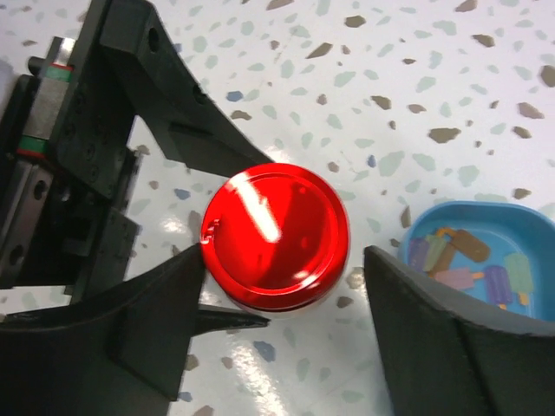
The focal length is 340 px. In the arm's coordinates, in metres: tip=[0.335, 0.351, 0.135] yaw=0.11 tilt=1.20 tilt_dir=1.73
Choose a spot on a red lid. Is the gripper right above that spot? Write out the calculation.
Red lid: at (274, 231)
Where the gripper would land: (281, 254)
Error right in the picture ≈ -0.001 m
Error up in the picture ≈ 0.007 m
Picture right, in the arm's axes = (cos(yaw), sin(yaw)) = (cos(0.11), sin(0.11)) = (0.994, 0.110)
Picture up, in the arm's axes = (-sin(yaw), cos(yaw)) = (-0.110, 0.994)
Move = error right × picture right + error up × picture up = -0.001 × (0.994, 0.110) + 0.007 × (-0.110, 0.994) = (-0.002, 0.007) m
New position = tip + move = (0.335, 0.351) + (-0.002, 0.007) = (0.333, 0.358) m
Distance to move = √((-0.002)² + 0.007²) = 0.007 m
Lined up (within 0.02 m)? 0.007 < 0.02, so yes
